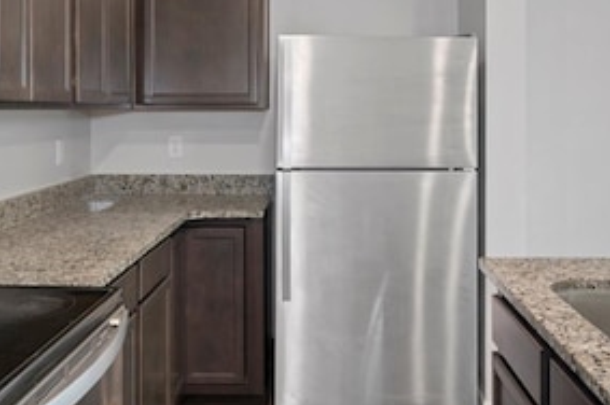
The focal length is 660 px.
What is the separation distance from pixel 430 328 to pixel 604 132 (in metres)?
1.52

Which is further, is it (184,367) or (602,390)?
(184,367)

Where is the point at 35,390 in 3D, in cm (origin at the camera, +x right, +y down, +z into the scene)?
(-51, 35, 131)

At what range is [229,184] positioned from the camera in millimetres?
3572

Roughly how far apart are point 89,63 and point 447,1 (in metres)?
1.87

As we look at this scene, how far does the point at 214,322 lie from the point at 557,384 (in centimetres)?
194

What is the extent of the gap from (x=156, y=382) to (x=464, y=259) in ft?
4.33

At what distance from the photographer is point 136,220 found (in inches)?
109

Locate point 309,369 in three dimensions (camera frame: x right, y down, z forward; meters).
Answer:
(0.02, 0.69, 2.88)

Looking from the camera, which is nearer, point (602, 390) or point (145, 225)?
point (602, 390)

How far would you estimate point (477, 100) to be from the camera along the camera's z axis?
2.91m

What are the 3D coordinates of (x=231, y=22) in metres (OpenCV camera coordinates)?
(-0.35, -0.88, 3.12)

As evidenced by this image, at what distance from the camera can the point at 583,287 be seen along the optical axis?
1724 millimetres

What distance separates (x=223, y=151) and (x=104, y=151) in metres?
0.64

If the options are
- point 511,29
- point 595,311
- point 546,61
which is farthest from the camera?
point 546,61

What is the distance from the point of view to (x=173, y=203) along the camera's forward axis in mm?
3289

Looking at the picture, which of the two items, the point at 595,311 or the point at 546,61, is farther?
the point at 546,61

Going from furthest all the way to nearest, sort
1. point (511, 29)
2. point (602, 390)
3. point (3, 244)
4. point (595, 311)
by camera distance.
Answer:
point (511, 29)
point (3, 244)
point (595, 311)
point (602, 390)

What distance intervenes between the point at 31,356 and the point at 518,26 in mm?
2361

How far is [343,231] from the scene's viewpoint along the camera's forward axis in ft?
9.16

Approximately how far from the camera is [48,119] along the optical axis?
3.03m

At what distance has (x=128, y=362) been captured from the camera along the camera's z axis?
2.14 m

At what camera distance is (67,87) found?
95.1 inches
